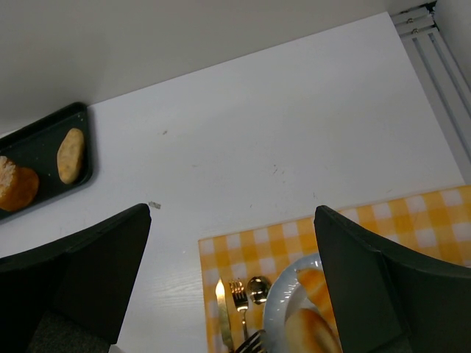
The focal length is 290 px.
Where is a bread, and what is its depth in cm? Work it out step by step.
Pixel: (310, 334)
Edge pixels: (285, 330), (331, 330)
Size in pixels = 331 - 285 = 46 px
Physical size ~ 6.5 cm
Distance = focal length * physical size / size in pixels = 290 * 6.5 / 46 = 41.0 cm
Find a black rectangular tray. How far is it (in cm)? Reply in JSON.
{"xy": [32, 146], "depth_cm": 76.1}
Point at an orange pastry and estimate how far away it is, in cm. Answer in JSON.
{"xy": [311, 279], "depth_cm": 41.5}
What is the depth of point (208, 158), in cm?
59.9
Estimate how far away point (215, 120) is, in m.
0.626
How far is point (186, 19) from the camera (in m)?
0.550
